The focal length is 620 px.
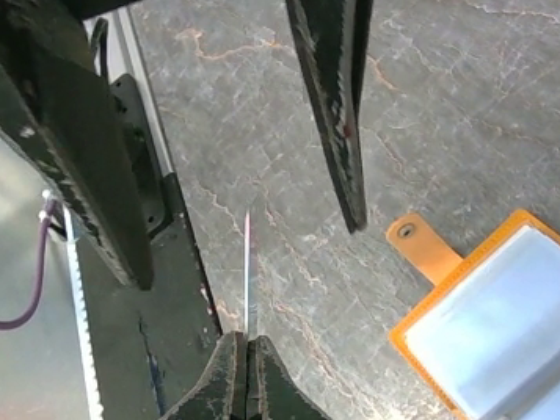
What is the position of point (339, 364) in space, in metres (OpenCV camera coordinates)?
(0.036, 0.094, 0.367)

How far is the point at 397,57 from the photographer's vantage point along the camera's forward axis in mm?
449

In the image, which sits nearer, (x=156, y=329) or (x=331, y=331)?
(x=331, y=331)

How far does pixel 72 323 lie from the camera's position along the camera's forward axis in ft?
1.672

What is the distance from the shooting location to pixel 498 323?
319 mm

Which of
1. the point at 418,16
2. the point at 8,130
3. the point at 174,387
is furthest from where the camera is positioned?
the point at 418,16

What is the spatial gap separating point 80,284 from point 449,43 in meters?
0.348

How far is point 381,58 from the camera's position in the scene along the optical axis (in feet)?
1.494

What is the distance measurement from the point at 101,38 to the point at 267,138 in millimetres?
300

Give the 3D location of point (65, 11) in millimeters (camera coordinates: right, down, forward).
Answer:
(-58, -53, 168)

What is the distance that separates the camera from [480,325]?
32.3cm

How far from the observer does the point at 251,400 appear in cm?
10.0

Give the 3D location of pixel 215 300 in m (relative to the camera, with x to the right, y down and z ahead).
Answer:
(-0.047, 0.066, 0.441)

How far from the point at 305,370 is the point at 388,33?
0.822ft

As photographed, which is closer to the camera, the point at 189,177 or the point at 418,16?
the point at 418,16

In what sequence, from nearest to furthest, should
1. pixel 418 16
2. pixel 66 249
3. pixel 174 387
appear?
pixel 174 387 < pixel 418 16 < pixel 66 249

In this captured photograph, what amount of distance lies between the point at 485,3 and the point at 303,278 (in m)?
0.219

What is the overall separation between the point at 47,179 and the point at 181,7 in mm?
526

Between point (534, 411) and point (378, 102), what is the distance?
231 mm

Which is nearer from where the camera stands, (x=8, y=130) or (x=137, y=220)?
(x=8, y=130)

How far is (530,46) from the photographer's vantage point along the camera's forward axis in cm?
39.4

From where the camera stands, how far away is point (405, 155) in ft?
1.337

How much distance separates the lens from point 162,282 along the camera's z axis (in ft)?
1.554
